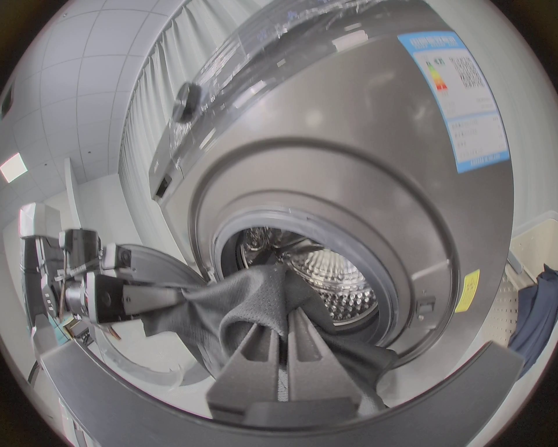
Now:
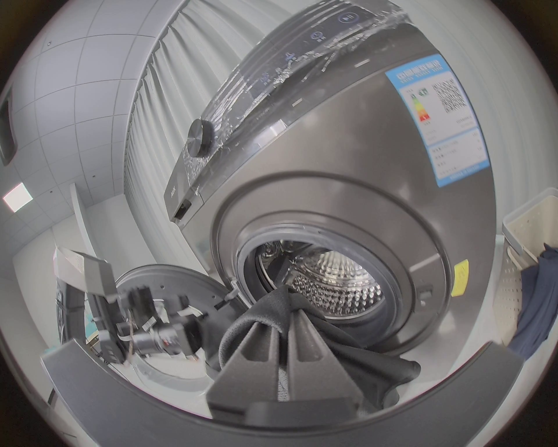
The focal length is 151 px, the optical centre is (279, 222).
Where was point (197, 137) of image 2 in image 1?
[182, 101]
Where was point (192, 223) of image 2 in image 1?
[172, 202]
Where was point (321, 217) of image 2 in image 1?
[313, 201]
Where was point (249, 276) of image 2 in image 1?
[227, 267]
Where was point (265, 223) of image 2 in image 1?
[246, 204]
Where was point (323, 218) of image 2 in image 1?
[315, 203]
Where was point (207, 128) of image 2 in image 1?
[194, 91]
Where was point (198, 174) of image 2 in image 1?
[179, 144]
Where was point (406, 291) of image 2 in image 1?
[405, 301]
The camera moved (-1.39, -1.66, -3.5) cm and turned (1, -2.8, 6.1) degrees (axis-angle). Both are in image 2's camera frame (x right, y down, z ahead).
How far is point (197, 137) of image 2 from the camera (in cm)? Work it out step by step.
In image 1: (182, 101)
Lens distortion: too large to triangulate
Estimated depth ≈ 18.6 cm
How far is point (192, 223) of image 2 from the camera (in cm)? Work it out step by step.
In image 1: (172, 202)
Lens distortion: too large to triangulate
Estimated depth ≈ 32.4 cm
